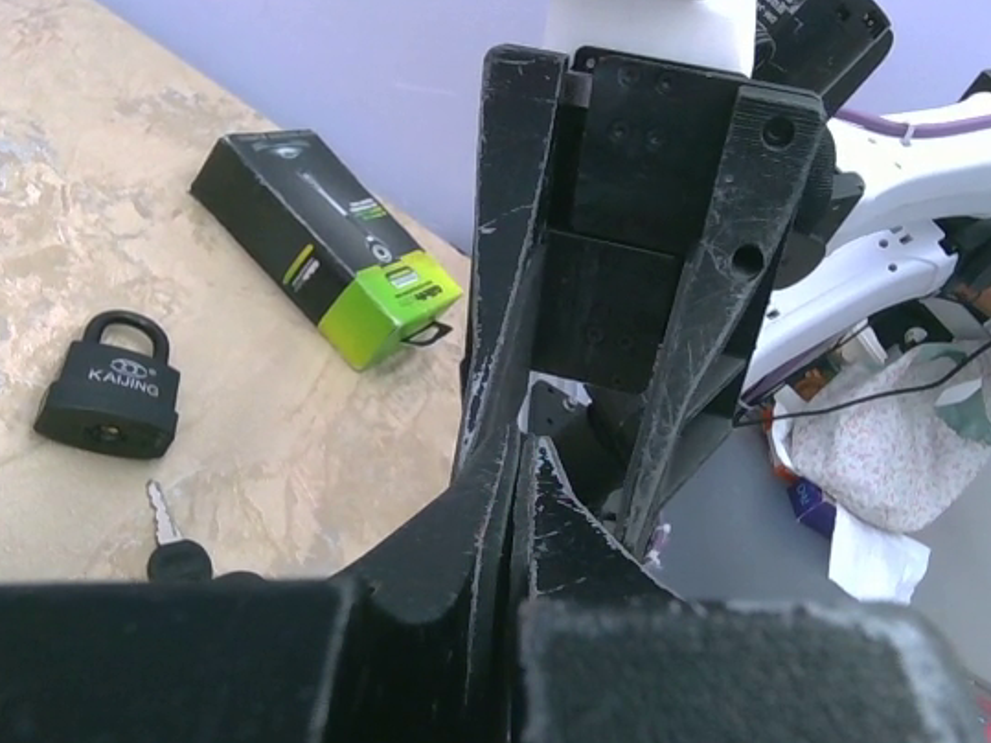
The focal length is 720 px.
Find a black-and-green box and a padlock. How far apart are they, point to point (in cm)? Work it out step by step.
Black-and-green box: at (278, 190), depth ≈ 49.2 cm
Padlock: at (111, 401), depth ≈ 33.7 cm
Offset across the image ≈ 13.3 cm
Depth offset = 49.2 − 33.7 = 15.5 cm
Distance = √(offset across the image² + depth offset²) = √(13.3² + 15.5²) = 20.4 cm
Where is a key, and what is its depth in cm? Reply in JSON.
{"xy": [179, 560], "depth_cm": 33.3}
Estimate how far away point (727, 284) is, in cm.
17.9
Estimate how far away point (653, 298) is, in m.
0.207
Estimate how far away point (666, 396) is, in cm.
17.0
